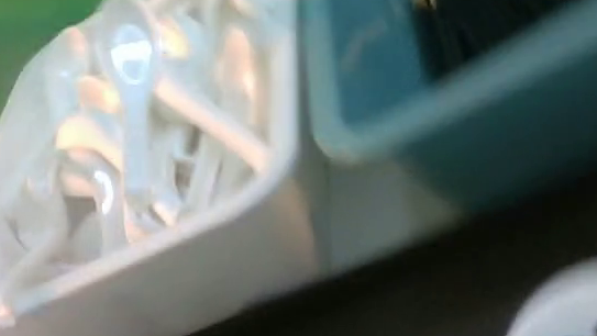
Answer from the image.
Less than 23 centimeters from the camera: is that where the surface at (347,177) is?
No.
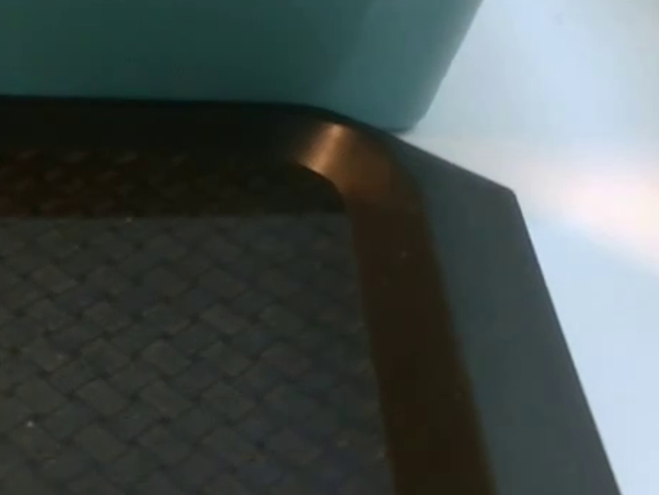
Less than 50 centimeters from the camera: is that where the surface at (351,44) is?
Yes.
